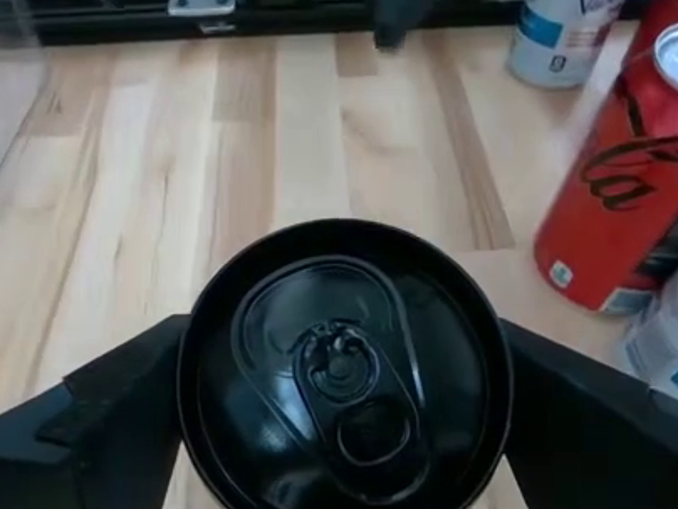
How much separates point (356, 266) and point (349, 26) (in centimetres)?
37.1

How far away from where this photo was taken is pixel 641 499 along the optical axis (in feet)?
0.220

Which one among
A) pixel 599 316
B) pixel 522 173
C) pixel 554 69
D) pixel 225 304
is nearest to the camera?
pixel 225 304

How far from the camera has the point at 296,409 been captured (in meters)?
0.086

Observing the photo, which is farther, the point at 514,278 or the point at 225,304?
the point at 514,278

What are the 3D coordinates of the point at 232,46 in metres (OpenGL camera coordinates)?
(-0.083, 0.161, -0.413)

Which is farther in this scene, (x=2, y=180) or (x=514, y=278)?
(x=2, y=180)

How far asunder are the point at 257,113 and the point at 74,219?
138 mm

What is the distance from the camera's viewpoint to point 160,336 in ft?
0.299

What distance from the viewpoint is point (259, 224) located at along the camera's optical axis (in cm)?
30.7

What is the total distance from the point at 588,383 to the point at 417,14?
0.245 feet

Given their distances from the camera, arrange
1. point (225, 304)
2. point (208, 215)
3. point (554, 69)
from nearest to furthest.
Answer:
point (225, 304), point (208, 215), point (554, 69)

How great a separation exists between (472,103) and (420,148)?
5.9 cm

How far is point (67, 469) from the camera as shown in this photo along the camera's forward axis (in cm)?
5.6

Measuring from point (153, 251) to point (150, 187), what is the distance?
0.050 meters

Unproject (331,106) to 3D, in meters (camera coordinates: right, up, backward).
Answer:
(-0.006, 0.101, -0.370)

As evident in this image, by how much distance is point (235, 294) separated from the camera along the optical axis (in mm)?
94

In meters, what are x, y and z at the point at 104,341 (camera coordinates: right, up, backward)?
(-0.116, -0.043, -0.260)

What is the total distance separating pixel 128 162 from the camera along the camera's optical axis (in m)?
0.334

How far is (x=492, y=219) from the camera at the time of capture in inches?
12.40

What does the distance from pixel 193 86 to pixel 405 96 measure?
0.150 m

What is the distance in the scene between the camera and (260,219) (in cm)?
31.0

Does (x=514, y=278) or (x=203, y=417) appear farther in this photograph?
(x=514, y=278)
